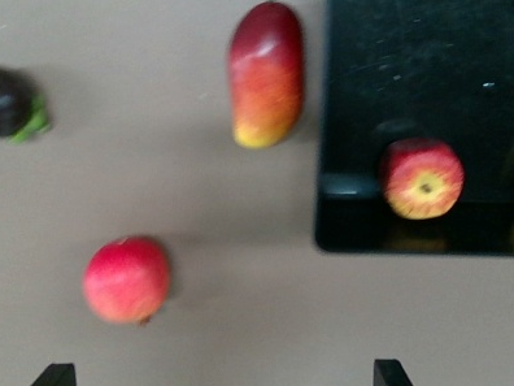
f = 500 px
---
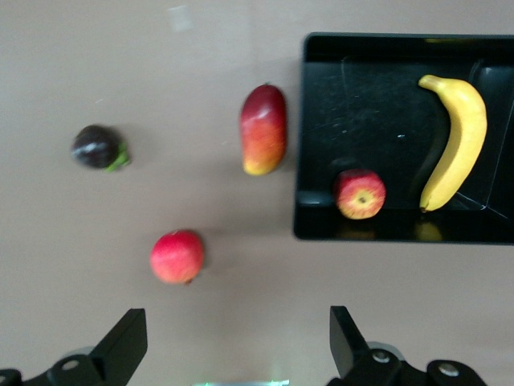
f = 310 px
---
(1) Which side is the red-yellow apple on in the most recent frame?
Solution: Right
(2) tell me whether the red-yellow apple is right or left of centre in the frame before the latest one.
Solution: Right
